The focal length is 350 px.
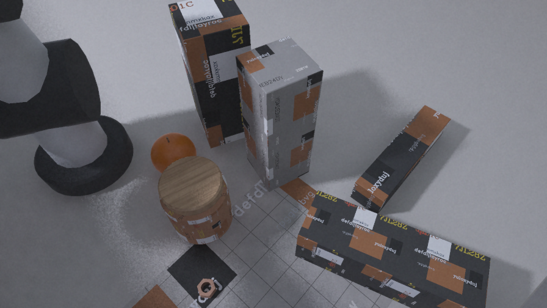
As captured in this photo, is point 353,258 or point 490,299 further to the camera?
point 490,299

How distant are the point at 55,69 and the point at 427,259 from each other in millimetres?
443

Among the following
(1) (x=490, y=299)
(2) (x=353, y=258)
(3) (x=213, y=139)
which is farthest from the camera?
(3) (x=213, y=139)

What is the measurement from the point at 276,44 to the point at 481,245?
1.194 ft

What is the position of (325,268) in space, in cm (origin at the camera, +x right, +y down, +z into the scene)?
(6.4, 14.1, 42.8)

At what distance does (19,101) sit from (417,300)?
478 millimetres

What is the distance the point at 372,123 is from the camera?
0.570 meters

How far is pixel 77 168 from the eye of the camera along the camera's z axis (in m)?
0.478

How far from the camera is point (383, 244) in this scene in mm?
379

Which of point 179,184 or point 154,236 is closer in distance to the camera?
point 179,184

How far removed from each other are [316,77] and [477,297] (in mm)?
274

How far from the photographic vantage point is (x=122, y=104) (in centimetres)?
59.6

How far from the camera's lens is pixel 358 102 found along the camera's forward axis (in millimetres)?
597

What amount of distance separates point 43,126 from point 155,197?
16.4 cm

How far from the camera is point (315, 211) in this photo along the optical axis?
403mm

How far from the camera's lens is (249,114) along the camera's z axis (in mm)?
416

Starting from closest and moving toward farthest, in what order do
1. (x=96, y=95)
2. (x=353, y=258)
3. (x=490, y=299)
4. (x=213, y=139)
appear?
(x=353, y=258) < (x=490, y=299) < (x=96, y=95) < (x=213, y=139)

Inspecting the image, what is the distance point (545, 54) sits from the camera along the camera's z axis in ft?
2.198

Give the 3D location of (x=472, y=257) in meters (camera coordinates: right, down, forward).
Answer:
(0.212, 0.111, 0.370)

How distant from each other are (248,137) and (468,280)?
30.0 centimetres

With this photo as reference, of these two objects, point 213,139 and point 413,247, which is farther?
point 213,139

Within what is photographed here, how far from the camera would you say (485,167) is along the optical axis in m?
0.518

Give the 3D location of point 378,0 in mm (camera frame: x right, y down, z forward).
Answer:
(237, -344, 780)
